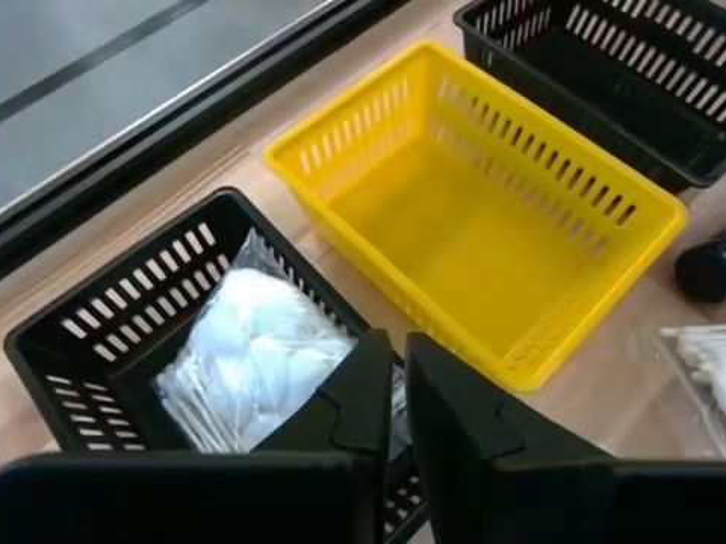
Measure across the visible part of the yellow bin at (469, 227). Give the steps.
Actual span ≈ 15.3 cm
Edges: (353, 87), (605, 313)
Span in pixels = √((605 - 353)² + (313 - 87)²) = 338 px
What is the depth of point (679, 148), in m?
0.288
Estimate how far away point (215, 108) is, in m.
0.296
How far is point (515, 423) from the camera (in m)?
0.065
